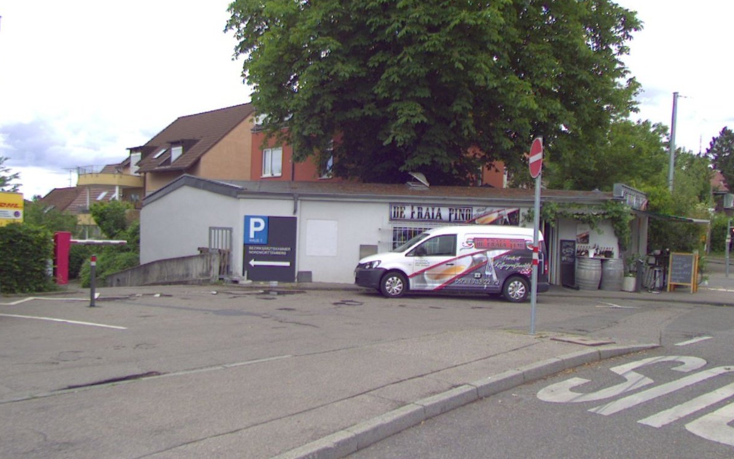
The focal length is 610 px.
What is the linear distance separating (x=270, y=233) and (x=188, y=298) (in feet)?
15.7

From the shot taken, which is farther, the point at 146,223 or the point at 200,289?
the point at 146,223

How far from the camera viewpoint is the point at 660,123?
65814 millimetres

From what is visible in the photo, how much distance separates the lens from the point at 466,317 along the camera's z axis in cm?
1144

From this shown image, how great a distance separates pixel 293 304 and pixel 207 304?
5.76ft

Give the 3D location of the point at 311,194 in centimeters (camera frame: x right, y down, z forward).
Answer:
(-159, -95, 1729)

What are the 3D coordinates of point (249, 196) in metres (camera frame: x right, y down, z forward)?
(-3.35, -0.89, 17.10)

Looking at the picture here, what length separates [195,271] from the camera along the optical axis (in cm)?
1711

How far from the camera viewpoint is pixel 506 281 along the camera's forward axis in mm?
15154

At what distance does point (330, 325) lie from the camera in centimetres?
977

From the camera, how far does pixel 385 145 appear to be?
2151cm

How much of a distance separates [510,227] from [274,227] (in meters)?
6.38

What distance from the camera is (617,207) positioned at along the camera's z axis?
1920 centimetres

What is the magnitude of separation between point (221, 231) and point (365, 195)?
14.2 feet

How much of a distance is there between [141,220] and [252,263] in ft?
20.8

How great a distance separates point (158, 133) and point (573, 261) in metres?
36.6

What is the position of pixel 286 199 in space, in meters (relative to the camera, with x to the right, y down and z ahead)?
(-2.32, -0.82, 17.21)

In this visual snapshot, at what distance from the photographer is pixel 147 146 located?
1699 inches

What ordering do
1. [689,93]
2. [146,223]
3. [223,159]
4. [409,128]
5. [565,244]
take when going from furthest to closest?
[223,159], [689,93], [146,223], [565,244], [409,128]

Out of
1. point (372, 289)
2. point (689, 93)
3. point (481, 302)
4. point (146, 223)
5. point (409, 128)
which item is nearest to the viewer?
point (481, 302)

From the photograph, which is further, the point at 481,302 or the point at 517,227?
the point at 517,227

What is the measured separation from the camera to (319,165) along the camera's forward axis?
86.2ft

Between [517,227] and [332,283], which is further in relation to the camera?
[332,283]
